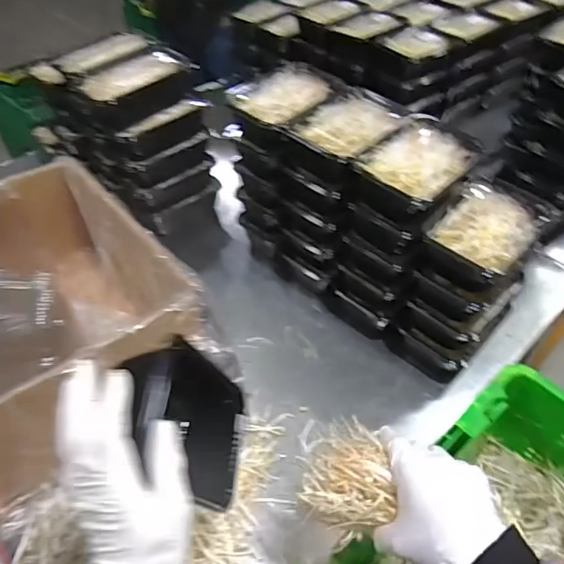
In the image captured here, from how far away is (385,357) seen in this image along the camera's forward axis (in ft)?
2.686

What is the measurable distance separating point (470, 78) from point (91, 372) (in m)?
1.222

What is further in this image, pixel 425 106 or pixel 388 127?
pixel 425 106

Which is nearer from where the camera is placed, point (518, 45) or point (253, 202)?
point (253, 202)

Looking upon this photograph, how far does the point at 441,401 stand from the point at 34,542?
58.0 centimetres

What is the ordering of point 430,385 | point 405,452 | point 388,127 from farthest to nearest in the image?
point 430,385 → point 388,127 → point 405,452

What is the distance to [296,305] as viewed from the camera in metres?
0.898

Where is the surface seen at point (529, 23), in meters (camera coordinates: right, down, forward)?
(0.615, -0.642, 1.225)

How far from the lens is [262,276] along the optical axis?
0.948 m

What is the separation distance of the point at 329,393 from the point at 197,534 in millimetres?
268

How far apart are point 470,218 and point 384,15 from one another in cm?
75.2

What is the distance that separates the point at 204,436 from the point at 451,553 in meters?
0.292

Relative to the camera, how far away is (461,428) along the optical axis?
642 mm

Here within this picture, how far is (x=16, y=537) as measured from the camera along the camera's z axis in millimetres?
625

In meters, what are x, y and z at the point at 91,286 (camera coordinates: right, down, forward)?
(-0.335, 0.008, 0.885)

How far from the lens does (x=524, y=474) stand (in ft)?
2.513

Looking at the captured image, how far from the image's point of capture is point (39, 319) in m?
0.639

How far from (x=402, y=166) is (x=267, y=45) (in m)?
0.878

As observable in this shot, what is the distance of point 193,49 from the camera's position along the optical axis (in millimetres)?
1801

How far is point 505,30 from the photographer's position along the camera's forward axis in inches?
47.36

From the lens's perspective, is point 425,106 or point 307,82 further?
point 425,106

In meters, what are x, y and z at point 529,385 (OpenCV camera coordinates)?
(0.351, 0.146, 0.705)

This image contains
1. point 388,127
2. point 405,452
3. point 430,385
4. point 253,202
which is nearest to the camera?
point 405,452
